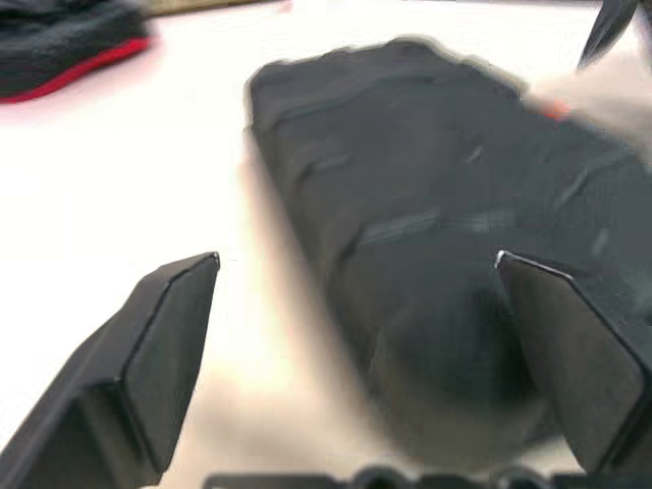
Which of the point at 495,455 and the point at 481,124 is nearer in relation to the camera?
the point at 495,455

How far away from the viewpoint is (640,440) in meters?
0.060

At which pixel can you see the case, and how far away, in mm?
(438, 205), 131 mm

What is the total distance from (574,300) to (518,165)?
83mm

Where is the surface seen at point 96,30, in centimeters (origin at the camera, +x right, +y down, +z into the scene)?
(-22.2, -21.2, 39.0)

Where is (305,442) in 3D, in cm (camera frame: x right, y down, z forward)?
(-0.6, 6.1, 12.5)

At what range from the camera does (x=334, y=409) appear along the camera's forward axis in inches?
5.22

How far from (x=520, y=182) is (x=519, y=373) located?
0.252 ft

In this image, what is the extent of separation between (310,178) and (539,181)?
0.083 m

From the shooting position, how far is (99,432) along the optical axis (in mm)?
60

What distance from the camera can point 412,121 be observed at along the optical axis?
0.179m

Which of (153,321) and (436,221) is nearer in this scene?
(153,321)

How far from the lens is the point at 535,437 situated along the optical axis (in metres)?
0.098

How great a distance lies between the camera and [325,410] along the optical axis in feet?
0.434

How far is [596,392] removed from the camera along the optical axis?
6.7cm

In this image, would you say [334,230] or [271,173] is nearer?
[334,230]

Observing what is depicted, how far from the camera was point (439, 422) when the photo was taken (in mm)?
96

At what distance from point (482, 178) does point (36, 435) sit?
0.140 m
